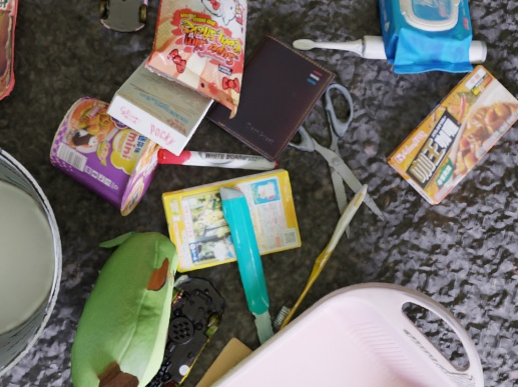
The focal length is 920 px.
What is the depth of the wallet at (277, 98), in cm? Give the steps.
Edges: (300, 52), (239, 140)
Physical span parallel to the image plane ≈ 12.0 cm
Apparent span = √((300 − 239)² + (140 − 52)²) = 107 px
Depth = focal length × physical span / apparent span = 920 × 12.0 / 107 = 103.2 cm
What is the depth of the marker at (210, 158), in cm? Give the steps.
Edges: (157, 155), (277, 164)
Physical span parallel to the image plane ≈ 13.0 cm
Apparent span = √((277 − 157)² + (164 − 155)²) = 120 px
Depth = focal length × physical span / apparent span = 920 × 13.0 / 120 = 99.7 cm
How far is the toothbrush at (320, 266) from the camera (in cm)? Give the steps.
Edges: (367, 185), (277, 330)
Physical span parallel to the image plane ≈ 19.0 cm
Apparent span = √((367 − 277)² + (330 − 185)²) = 171 px
Depth = focal length × physical span / apparent span = 920 × 19.0 / 171 = 102.2 cm
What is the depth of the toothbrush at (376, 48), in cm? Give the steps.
Edges: (292, 43), (486, 53)
Physical span parallel to the image plane ≈ 22.1 cm
Apparent span = √((486 − 292)² + (53 − 43)²) = 194 px
Depth = focal length × physical span / apparent span = 920 × 22.1 / 194 = 104.8 cm
